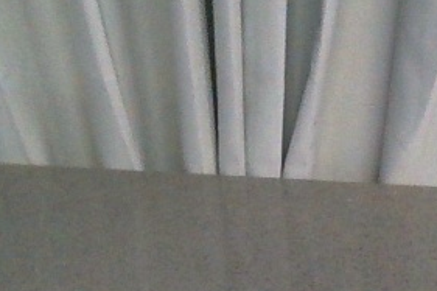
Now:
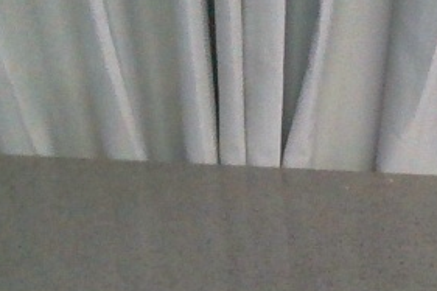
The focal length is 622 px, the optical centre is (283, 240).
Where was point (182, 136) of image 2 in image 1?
[180, 145]
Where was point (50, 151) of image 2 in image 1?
[45, 160]
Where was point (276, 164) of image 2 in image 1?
[276, 175]
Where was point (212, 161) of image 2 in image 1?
[211, 171]
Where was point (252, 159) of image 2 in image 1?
[252, 170]
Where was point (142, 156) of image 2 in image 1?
[139, 166]
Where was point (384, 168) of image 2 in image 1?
[388, 180]
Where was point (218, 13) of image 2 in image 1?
[217, 20]
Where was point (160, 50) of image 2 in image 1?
[158, 58]
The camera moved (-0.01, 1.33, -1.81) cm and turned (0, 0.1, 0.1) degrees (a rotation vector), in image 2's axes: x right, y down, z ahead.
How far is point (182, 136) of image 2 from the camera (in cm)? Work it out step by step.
In image 1: (180, 145)
Lens distortion: small
Corrected for the turn = (180, 145) rotated by (0, -0.1, -0.1) degrees = (179, 145)
Disparity in y = 145 − 136 = 9 px, too small to triangulate
Depth ≈ 69.3 cm
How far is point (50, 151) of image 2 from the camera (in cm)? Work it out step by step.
In image 1: (45, 160)
Lens distortion: small
Corrected for the turn = (45, 160) rotated by (0, -0.1, -0.1) degrees = (44, 160)
Disparity in y = 160 − 151 = 9 px, too small to triangulate
Depth ≈ 74.6 cm
